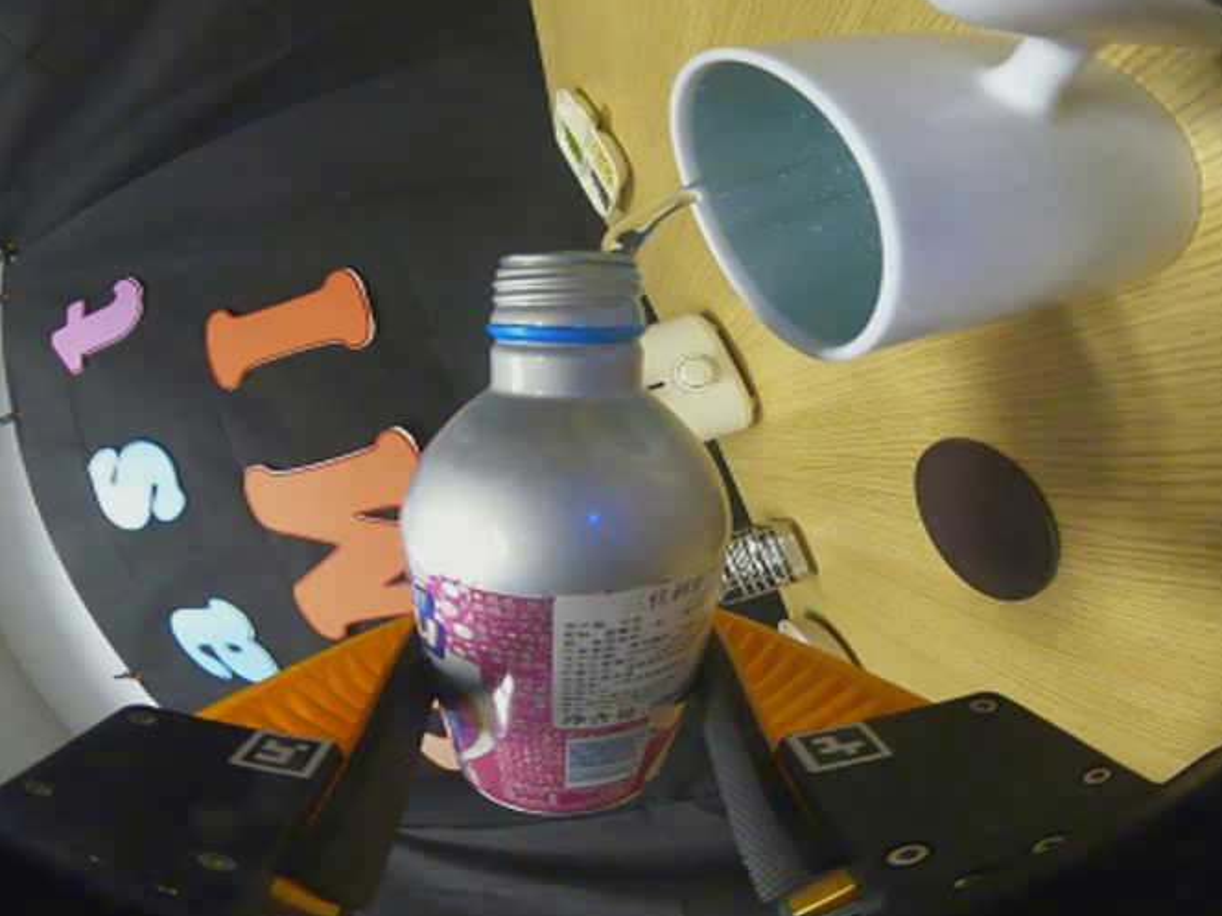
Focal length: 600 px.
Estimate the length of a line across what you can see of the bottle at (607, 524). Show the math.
True size ≈ 6.1 cm
Endpoints: (407, 557), (727, 505)
Size in the image = √((727 - 407)² + (557 - 505)²) = 324 px
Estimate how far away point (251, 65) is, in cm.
69.3
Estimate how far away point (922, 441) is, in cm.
26.8
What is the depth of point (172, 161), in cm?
81.0
